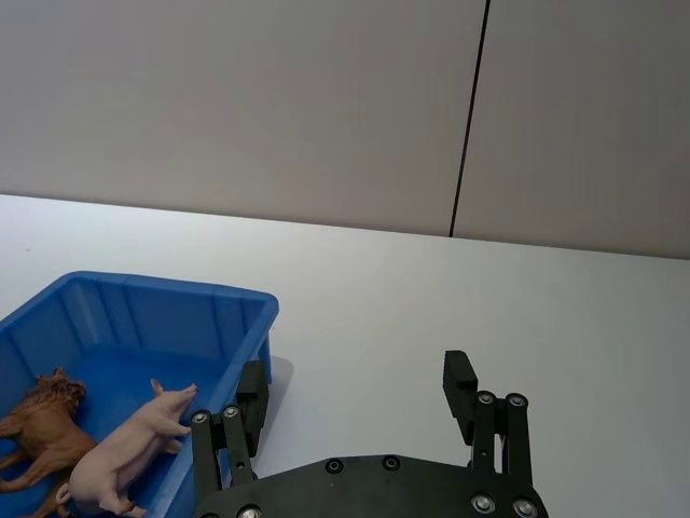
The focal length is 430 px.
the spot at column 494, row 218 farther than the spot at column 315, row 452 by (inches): 9.4
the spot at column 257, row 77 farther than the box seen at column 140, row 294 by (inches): 6.5
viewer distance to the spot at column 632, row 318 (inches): 16.4
